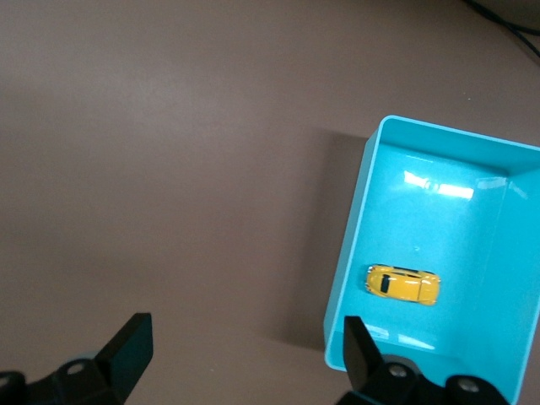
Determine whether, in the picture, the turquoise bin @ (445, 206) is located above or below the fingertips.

above

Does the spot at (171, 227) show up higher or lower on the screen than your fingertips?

higher

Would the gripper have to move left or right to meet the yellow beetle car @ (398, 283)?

right

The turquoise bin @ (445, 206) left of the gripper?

no

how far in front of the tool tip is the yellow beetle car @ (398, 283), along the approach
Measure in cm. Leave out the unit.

29.5

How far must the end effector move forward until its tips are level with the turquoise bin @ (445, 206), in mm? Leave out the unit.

331

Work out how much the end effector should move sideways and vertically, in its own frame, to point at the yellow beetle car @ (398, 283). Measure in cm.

19.6 to the right, then 9.0 down

